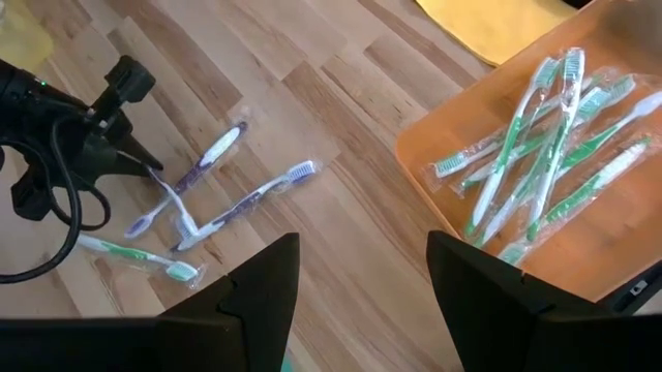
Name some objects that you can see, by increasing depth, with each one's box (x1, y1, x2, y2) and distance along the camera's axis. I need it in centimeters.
orange plastic bin: [396, 0, 662, 301], 29.5 cm
green toothbrush: [474, 88, 611, 248], 29.8 cm
green toothbrush: [526, 48, 585, 241], 30.4 cm
green toothbrush: [499, 136, 652, 266], 30.5 cm
green toothbrush: [459, 74, 636, 191], 30.7 cm
green toothbrush: [465, 58, 560, 236], 30.9 cm
green toothbrush: [434, 67, 614, 179], 32.4 cm
yellow cloth: [417, 0, 576, 64], 35.3 cm
green toothbrush: [77, 235, 200, 282], 36.3 cm
yellow plastic container: [0, 0, 53, 72], 45.4 cm

